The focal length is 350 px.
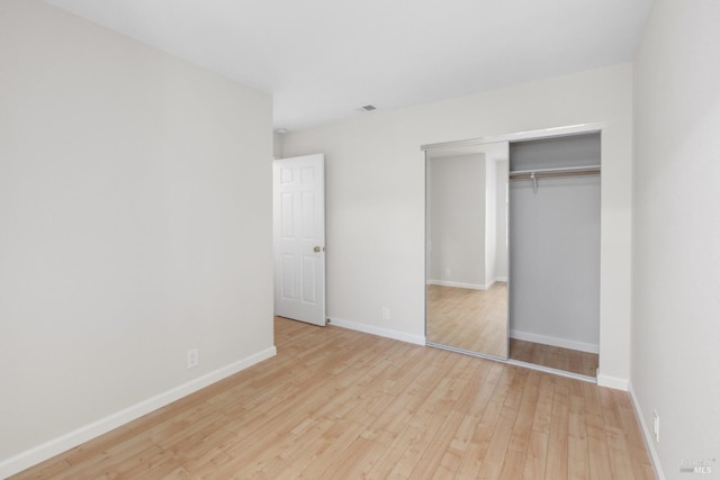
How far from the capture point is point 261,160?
10.8 ft

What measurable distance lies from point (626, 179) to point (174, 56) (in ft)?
11.6

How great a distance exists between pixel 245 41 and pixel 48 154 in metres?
1.37

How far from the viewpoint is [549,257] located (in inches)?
143

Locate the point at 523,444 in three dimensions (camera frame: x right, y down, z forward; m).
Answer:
(0.99, 1.23, 2.11)

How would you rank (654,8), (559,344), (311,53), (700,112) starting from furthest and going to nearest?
(559,344) → (311,53) → (654,8) → (700,112)

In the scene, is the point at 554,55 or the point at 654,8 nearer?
the point at 654,8

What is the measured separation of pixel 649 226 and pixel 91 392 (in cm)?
351

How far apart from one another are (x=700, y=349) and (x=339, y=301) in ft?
11.6

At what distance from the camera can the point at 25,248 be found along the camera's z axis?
1.90 meters

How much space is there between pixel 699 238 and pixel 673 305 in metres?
0.46

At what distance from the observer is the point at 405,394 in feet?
8.97

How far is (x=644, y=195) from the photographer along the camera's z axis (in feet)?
7.18

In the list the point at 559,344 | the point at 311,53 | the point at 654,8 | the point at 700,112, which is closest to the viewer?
the point at 700,112

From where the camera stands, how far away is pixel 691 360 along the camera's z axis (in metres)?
1.31

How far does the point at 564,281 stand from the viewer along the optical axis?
11.7 feet

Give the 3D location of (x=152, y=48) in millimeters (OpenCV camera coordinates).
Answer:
(-1455, -1341, 2451)

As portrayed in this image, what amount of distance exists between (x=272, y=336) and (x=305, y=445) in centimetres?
148

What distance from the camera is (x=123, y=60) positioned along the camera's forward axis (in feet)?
7.54

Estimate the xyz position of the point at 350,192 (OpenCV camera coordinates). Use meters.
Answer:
(-0.12, -0.57, 4.25)

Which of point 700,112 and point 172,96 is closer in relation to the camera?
point 700,112

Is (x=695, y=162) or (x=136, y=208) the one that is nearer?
(x=695, y=162)

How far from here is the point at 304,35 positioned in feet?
7.57
